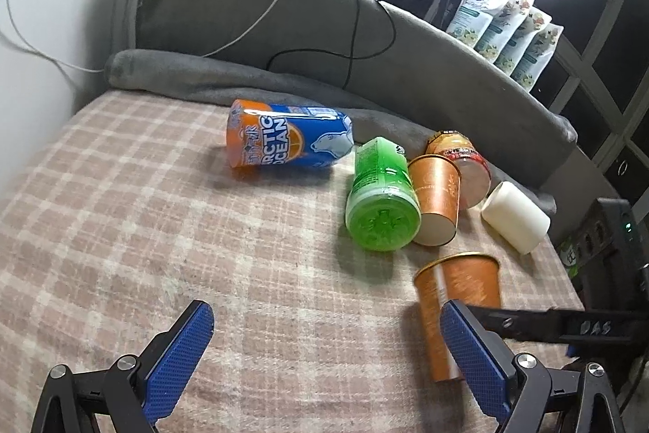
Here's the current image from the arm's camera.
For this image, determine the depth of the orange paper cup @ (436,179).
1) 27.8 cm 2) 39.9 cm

1

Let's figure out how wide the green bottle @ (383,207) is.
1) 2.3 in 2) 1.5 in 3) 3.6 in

1

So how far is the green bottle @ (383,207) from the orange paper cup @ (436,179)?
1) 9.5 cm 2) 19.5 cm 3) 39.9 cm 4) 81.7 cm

1

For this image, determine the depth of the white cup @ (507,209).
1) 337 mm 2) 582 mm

1

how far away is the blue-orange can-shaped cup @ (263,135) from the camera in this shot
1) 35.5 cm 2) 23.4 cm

2

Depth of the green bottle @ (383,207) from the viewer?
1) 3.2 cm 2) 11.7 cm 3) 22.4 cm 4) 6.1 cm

3

